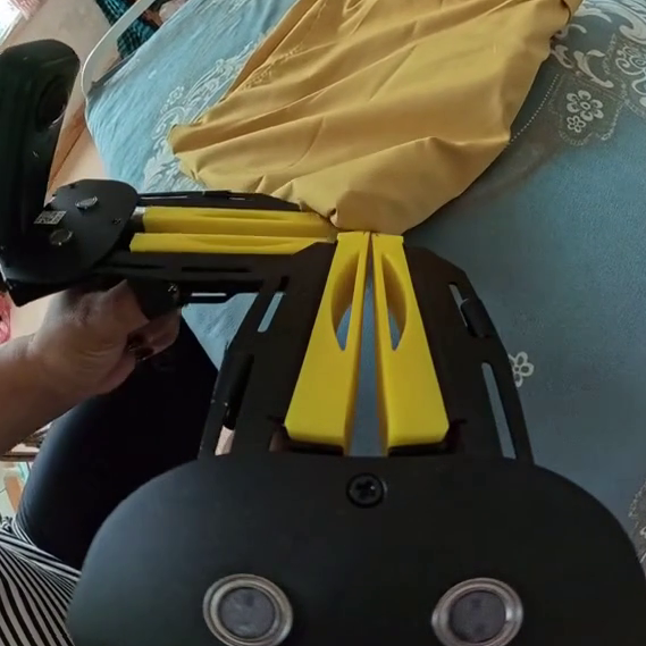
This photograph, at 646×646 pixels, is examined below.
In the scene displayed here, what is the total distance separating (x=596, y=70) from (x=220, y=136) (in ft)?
1.680

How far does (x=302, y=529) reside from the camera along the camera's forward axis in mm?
50

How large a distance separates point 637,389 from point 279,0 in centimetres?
90.1

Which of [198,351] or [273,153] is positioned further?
[198,351]

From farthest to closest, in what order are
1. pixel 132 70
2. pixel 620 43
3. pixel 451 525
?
pixel 132 70
pixel 620 43
pixel 451 525

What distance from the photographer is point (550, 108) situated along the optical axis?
0.787 ft

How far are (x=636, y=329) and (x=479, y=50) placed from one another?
33.1 centimetres

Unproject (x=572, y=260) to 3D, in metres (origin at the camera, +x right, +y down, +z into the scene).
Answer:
(0.227, -0.046, 0.230)

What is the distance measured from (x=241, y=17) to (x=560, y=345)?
2.859 ft

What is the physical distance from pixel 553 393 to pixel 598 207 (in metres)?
0.185

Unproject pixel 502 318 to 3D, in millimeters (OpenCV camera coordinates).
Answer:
(158, 2, 257)

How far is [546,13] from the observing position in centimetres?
18.6

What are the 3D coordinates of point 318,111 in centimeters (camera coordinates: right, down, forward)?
(-1.2, -25.3, 33.3)

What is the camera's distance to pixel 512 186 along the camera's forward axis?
10.19 inches

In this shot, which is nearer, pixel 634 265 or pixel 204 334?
pixel 634 265

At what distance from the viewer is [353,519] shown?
5.0cm

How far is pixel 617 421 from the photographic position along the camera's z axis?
0.201m

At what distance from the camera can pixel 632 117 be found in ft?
0.633

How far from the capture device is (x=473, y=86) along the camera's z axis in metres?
0.229

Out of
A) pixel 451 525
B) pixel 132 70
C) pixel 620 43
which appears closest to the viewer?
pixel 451 525

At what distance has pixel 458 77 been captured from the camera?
0.782 ft

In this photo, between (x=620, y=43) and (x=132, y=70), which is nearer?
(x=620, y=43)

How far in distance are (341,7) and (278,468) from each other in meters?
0.603
